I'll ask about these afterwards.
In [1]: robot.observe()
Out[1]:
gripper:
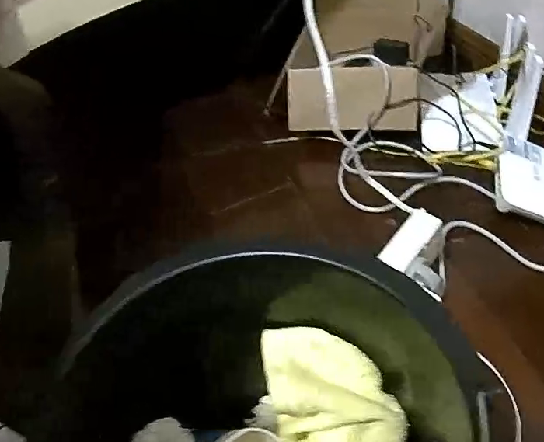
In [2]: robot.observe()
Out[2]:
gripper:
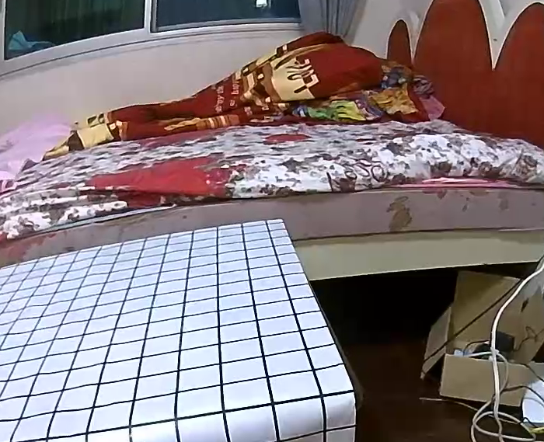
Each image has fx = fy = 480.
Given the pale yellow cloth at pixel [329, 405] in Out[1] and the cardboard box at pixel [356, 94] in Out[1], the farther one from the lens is the cardboard box.
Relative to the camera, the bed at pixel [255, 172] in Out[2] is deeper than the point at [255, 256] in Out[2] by 235 mm.
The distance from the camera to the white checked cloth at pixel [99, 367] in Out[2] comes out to 497 mm.
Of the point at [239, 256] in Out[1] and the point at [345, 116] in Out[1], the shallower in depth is the point at [239, 256] in Out[1].
